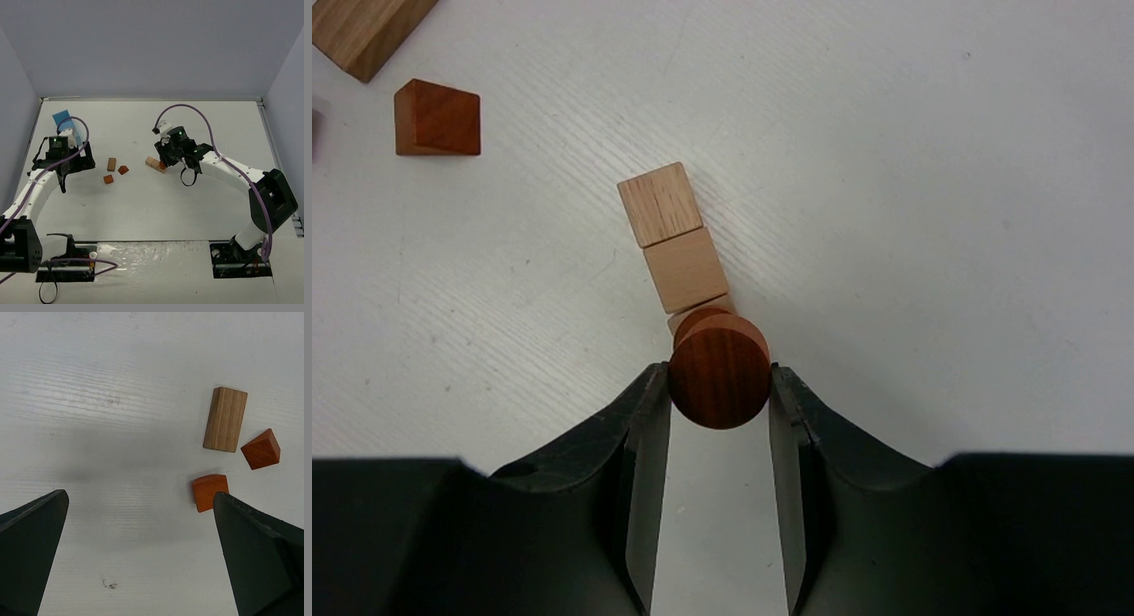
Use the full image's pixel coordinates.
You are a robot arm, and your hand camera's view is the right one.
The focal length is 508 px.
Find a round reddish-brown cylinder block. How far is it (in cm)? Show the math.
Pixel: (722, 363)
Endpoints: (668, 366), (770, 366)
Apparent span = 770 − 668 = 102 px
Actual span ≈ 2.8 cm
Depth = focal length × actual span ÷ apparent span = 508 × 2.8 ÷ 102 = 13.9 cm
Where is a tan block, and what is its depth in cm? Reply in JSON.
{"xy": [688, 272], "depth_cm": 21.7}
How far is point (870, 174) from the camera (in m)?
0.246
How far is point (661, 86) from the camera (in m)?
0.242
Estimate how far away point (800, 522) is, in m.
0.084
